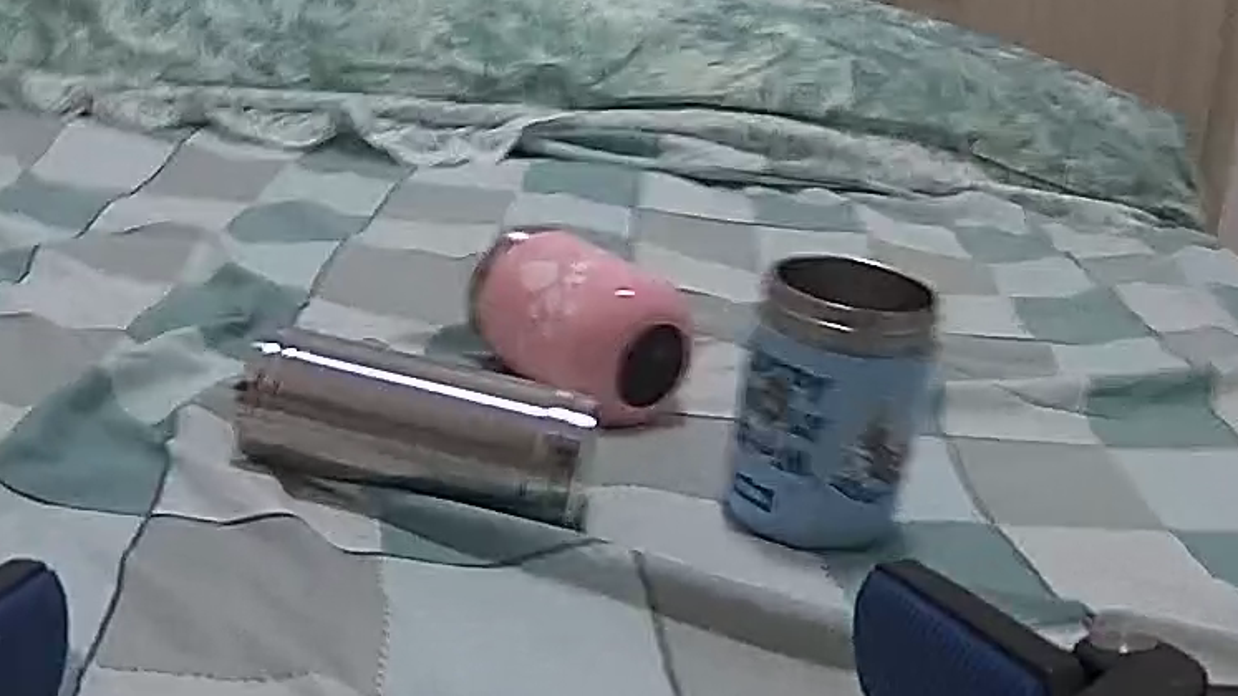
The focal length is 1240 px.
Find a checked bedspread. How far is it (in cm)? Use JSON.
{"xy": [305, 652], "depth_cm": 39.1}
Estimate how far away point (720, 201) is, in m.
1.056
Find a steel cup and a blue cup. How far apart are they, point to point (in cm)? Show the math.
Steel cup: pixel (416, 423), depth ≈ 50.2 cm
Blue cup: pixel (831, 423), depth ≈ 48.5 cm
Offset across the image ≈ 16.7 cm
Depth offset = 50.2 - 48.5 = 1.7 cm
Distance = √(offset across the image² + depth offset²) = √(16.7² + 1.7²) = 16.8 cm
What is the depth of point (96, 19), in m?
1.237
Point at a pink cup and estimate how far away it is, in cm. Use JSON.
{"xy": [582, 323], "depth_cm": 60.7}
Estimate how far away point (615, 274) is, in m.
0.622
